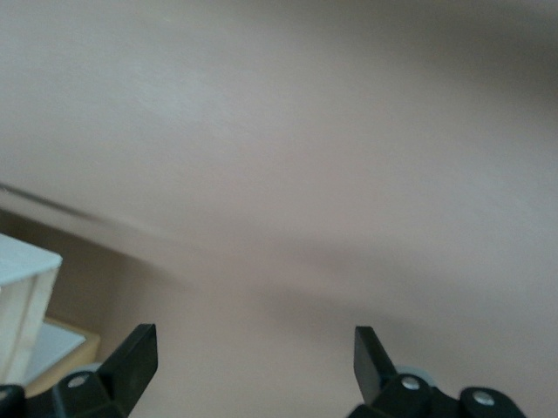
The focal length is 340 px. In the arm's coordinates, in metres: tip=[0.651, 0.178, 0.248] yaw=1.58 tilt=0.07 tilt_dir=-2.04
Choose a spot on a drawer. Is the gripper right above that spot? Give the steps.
Drawer: at (23, 301)
Spot straight below the gripper: (283, 242)
Gap right in the image ≈ -0.226 m
Gap up in the image ≈ -0.029 m
Image right, in the arm's axes = (cos(yaw), sin(yaw)) = (cos(1.58), sin(1.58)) = (-0.009, 1.000)
Image up, in the arm's axes = (-sin(yaw), cos(yaw)) = (-1.000, -0.009)
Move = gap right × image right + gap up × image up = -0.226 × (-0.009, 1.000) + (-0.029) × (-1.000, -0.009) = (0.031, -0.226) m
Target = tip + move = (0.651, 0.178) + (0.031, -0.226) = (0.682, -0.048) m
Length of the move = √(0.031² + (-0.226)²) = 0.228 m
Lined up (within 0.02 m)? 0.228 ≥ 0.02, so no
